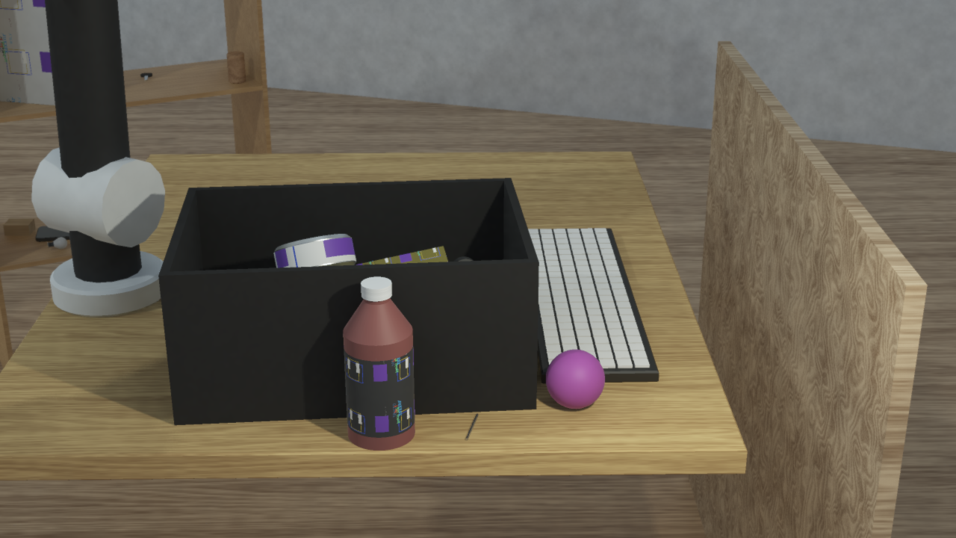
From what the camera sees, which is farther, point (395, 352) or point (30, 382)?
point (30, 382)

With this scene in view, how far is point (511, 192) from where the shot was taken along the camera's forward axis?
152.5 centimetres

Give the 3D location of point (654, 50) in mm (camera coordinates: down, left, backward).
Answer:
(-737, -596, -4444)

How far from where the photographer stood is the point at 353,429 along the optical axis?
52.28 inches

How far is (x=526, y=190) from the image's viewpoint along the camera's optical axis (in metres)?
2.034

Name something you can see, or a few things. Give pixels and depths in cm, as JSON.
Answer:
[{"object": "keyboard", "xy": [589, 304], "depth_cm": 160.5}, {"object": "bottle", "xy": [379, 370], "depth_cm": 128.9}]

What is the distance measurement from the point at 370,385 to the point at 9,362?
1.567 ft

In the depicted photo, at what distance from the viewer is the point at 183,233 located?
1.420 meters

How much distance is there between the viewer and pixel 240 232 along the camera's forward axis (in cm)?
156.0

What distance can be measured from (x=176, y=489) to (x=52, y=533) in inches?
9.21

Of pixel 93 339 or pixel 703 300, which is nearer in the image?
pixel 93 339

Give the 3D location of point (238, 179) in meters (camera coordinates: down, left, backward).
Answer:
(-0.141, 0.378, -2.082)

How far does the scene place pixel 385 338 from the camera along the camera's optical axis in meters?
1.280

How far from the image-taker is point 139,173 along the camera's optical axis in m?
1.593

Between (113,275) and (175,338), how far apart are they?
0.331 metres

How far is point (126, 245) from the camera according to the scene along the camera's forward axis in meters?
1.599

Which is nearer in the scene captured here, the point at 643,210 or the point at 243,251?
the point at 243,251

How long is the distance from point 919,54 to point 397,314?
3.311 metres
